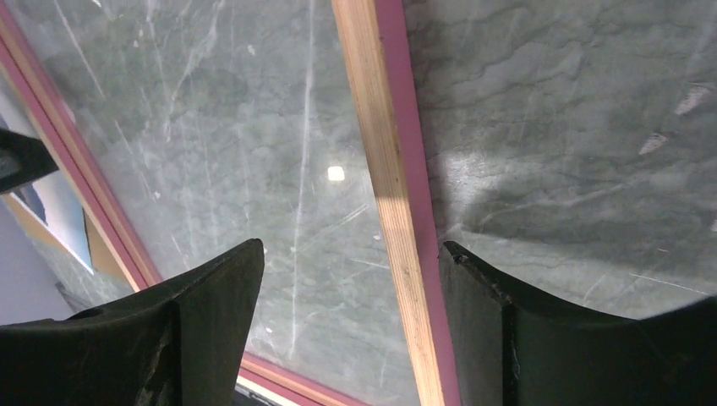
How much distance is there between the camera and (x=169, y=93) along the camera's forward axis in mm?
219

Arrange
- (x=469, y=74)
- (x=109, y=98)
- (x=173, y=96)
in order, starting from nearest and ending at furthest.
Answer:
(x=469, y=74) → (x=173, y=96) → (x=109, y=98)

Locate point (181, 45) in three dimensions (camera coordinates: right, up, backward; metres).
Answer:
(-0.098, 0.083, -0.193)

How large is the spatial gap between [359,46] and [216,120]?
0.118 meters

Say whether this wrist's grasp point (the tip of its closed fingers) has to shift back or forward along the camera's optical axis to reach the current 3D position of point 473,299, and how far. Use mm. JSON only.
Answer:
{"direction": "back", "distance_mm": 49}

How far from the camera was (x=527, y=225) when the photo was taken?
14.2 cm

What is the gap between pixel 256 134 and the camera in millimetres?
197

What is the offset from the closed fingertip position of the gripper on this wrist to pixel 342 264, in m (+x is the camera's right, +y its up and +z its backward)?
(-0.007, -0.018, -0.063)

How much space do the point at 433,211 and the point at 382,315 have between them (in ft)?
0.280

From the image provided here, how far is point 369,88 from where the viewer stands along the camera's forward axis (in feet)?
0.425

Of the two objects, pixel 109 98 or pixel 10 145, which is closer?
pixel 109 98

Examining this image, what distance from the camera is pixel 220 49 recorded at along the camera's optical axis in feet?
0.590

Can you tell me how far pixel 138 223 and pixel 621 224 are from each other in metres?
0.371

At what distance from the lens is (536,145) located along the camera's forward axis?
0.414ft

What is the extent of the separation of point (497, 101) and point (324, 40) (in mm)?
73

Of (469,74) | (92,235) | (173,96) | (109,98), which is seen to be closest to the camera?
(469,74)

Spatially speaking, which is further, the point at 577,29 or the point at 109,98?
the point at 109,98

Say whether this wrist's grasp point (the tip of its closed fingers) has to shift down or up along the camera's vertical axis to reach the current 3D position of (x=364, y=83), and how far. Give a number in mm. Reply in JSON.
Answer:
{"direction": "up", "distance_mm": 60}

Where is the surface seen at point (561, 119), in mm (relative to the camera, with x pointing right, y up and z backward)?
(64, 27, -118)

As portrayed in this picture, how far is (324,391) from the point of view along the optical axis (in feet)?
0.996

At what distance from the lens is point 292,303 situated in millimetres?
265

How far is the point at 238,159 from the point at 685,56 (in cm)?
19.9

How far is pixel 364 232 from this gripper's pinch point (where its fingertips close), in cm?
4.2

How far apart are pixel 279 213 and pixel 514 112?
0.146 metres

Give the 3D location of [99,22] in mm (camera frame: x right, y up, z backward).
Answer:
(-162, 109, -220)

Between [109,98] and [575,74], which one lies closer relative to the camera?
[575,74]

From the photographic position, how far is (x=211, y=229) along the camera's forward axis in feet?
0.894
